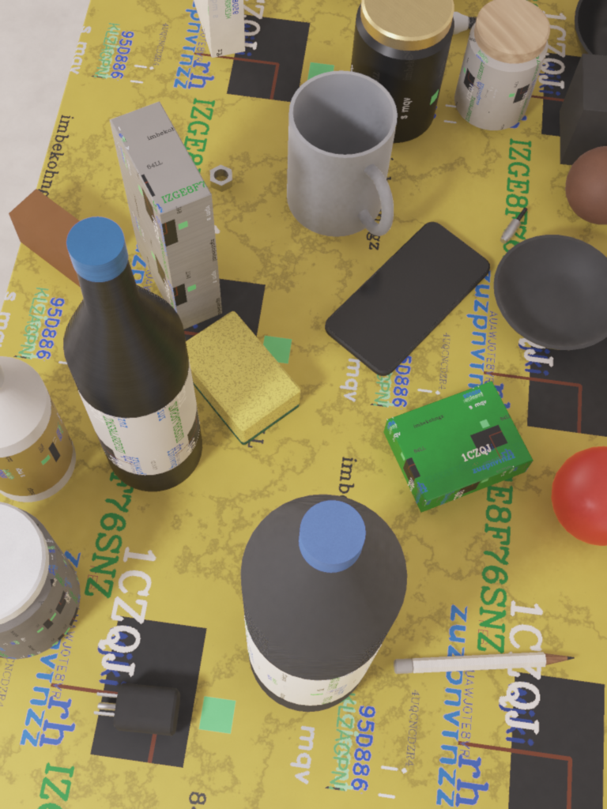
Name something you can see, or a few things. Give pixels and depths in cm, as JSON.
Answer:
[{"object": "phone", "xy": [407, 298], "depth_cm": 85.9}, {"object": "bottle", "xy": [130, 364], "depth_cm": 60.6}]

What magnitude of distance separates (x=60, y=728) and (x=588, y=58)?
695 millimetres

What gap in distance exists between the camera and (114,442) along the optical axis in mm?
703

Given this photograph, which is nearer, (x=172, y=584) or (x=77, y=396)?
(x=172, y=584)

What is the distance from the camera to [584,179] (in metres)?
0.857

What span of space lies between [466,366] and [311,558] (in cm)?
41.7

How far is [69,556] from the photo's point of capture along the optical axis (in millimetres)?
770

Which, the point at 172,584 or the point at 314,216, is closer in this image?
the point at 172,584

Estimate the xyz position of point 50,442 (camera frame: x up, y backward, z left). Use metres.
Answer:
(-0.027, -0.723, 0.180)

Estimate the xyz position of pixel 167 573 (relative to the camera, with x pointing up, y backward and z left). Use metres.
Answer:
(-0.128, -0.768, 0.102)

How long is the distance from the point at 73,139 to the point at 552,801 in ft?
2.229

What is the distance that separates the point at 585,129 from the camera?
0.881 meters

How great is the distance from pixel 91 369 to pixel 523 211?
1.501 feet

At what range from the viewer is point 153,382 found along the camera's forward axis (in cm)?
62.3

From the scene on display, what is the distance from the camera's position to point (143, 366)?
61.1cm

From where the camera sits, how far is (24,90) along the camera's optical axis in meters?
2.114

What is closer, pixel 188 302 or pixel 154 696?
pixel 154 696

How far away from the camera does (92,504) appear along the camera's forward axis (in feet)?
2.583
